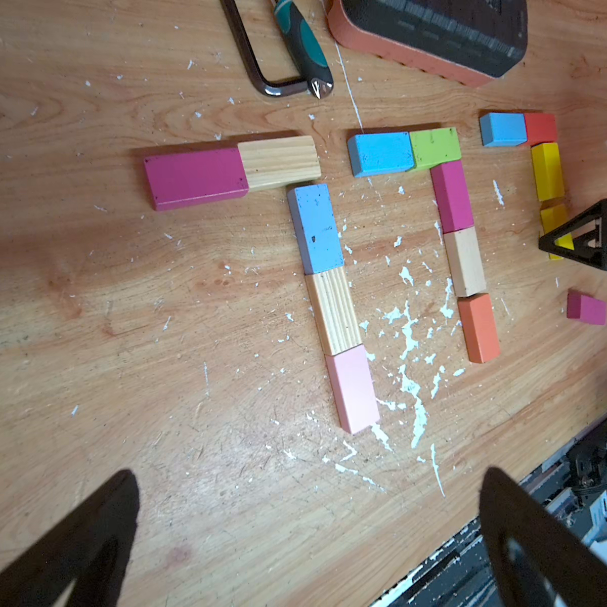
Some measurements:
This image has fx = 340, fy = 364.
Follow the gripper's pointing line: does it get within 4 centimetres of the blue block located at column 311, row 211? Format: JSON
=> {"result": true}
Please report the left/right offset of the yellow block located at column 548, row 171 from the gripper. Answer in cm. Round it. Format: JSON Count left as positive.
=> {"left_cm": -28}
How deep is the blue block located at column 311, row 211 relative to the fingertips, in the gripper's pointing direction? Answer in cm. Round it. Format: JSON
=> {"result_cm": 19}
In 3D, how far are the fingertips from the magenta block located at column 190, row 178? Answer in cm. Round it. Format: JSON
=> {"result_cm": 18}
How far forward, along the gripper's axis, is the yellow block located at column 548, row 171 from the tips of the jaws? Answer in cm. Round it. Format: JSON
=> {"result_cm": 35}
